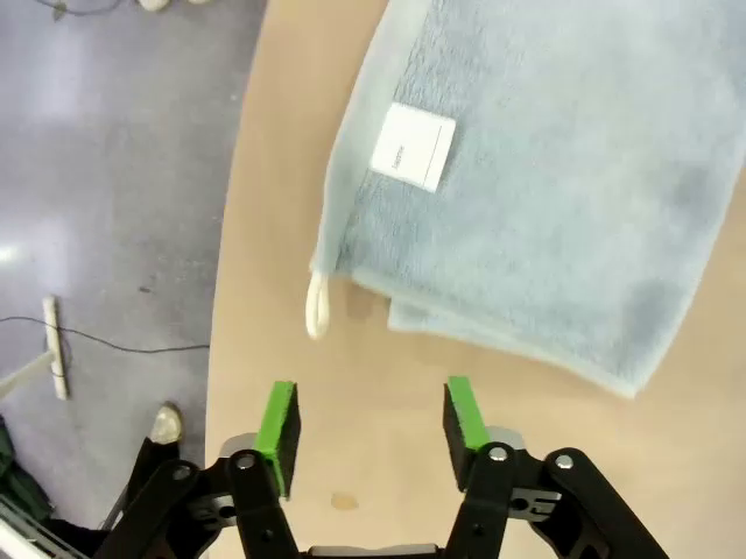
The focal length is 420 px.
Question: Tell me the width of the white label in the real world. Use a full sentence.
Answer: The white label is approximately 31 mm in width.

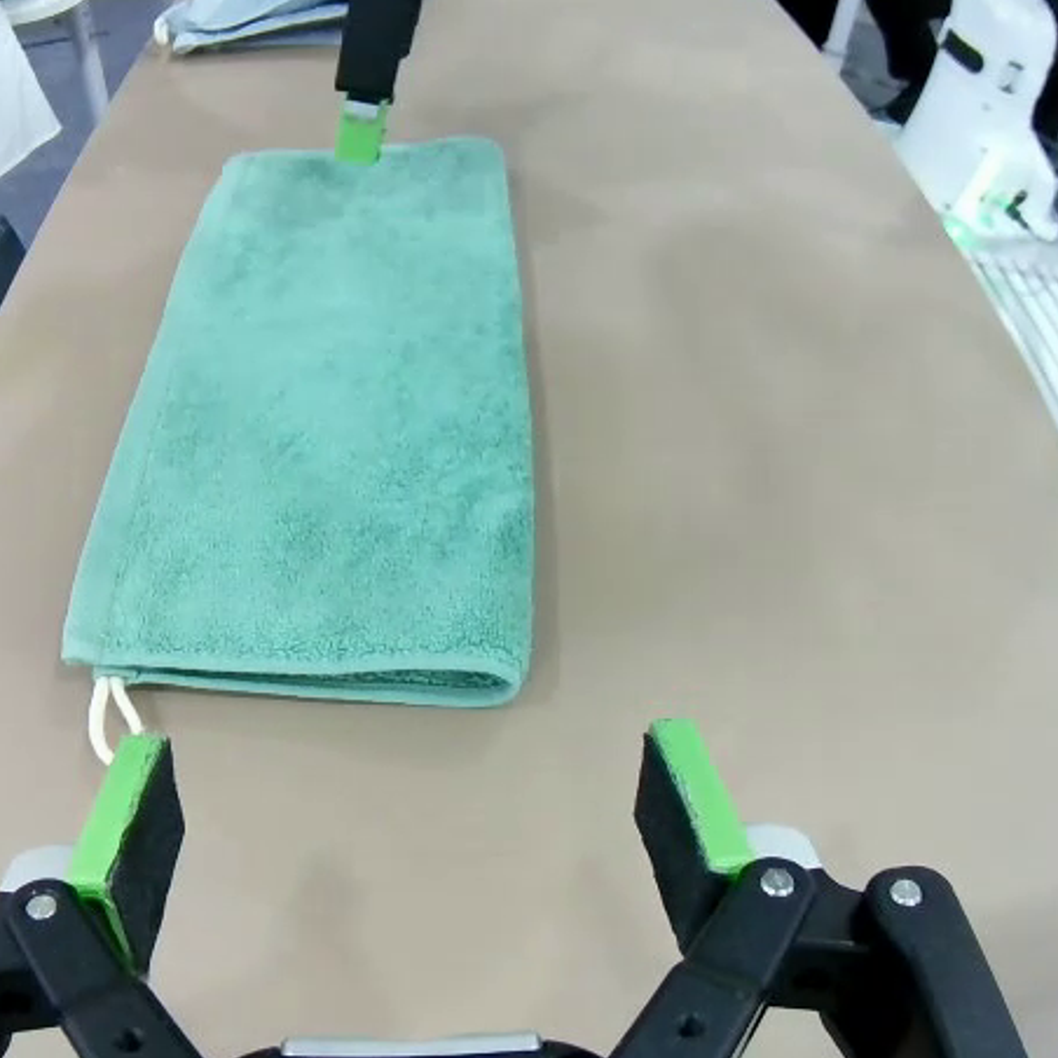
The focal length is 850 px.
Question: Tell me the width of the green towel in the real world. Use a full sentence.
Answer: The green towel is approximately 180 mm in width.

